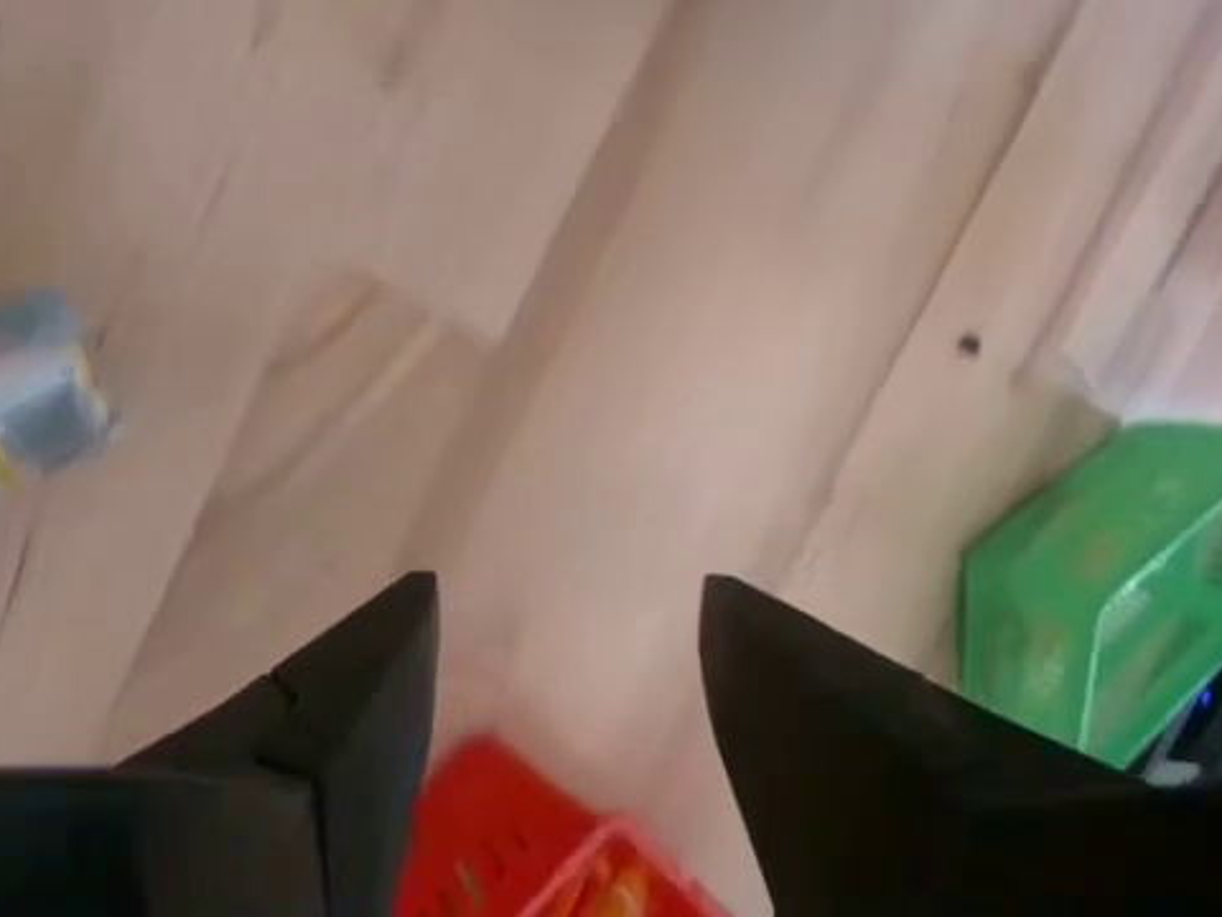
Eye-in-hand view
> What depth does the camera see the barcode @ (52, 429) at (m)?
0.122 meters
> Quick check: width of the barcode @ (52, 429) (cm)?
1.5 centimeters
